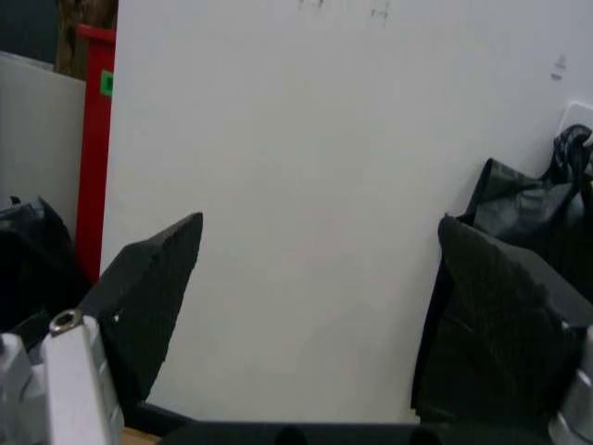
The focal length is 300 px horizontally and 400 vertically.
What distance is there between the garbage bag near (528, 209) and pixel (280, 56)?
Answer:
433 mm
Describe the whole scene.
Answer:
A gripper's two dark fingers are held open in front of a large, plain white surface with a few faint dark marks. Shiny black plastic shows on both sides, and a bright upright piece runs along the left edge of the white surface.
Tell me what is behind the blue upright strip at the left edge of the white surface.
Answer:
The strip is red, not blue.
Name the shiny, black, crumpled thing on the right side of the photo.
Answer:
a black plastic bag
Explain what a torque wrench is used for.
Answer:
It tightens a bolt or nut to a chosen amount of torque.
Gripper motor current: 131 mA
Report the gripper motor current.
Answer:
The gripper motor current is 131 mA.
